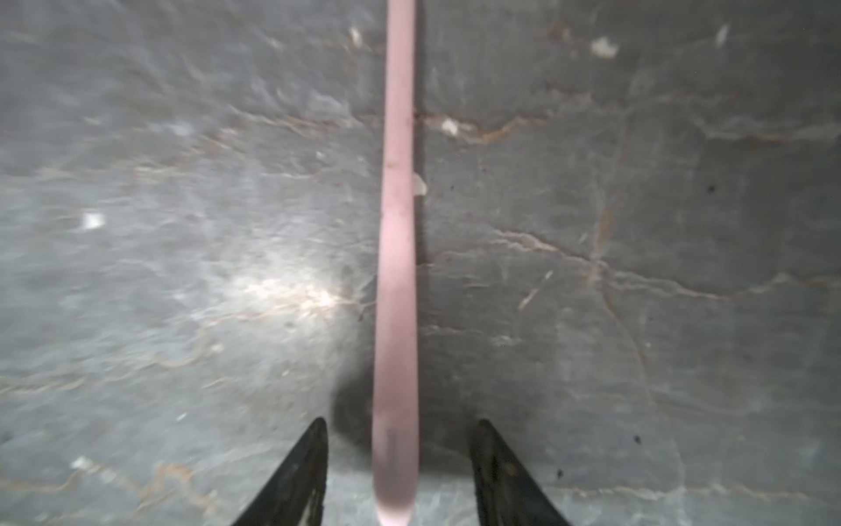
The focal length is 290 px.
Question: To aim at the pink brush, where should the TCP go, across and up or down? Use cm. Return JSON. Use signs: + is left and down.
Answer: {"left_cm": 0.2, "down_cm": -10.1}

Question: How much does the wrist need to advance for the fingertips to be even with the pink brush? Use cm. Return JSON.
Answer: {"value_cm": 2.6}

